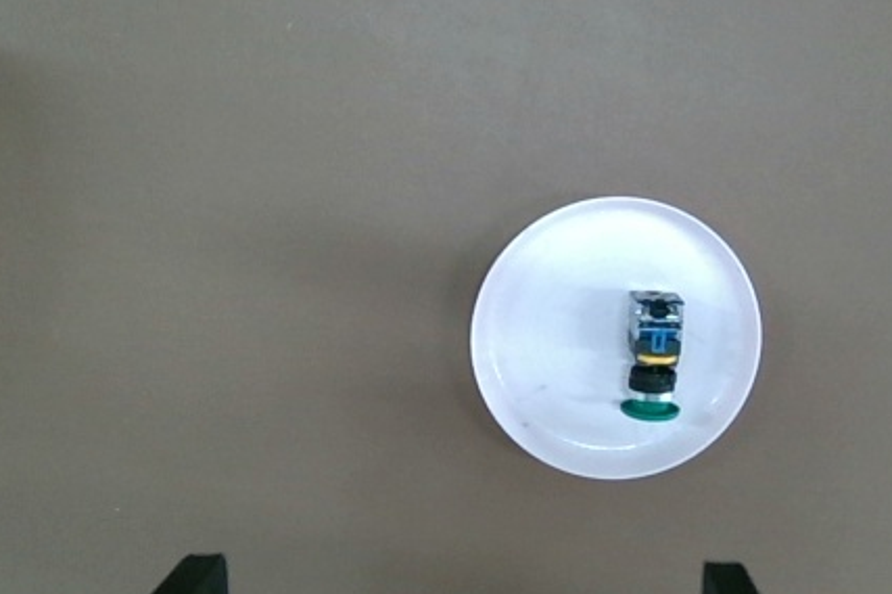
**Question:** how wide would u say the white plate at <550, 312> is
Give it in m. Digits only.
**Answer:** 0.184

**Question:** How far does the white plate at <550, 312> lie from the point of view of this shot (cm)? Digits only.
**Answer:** 53.0

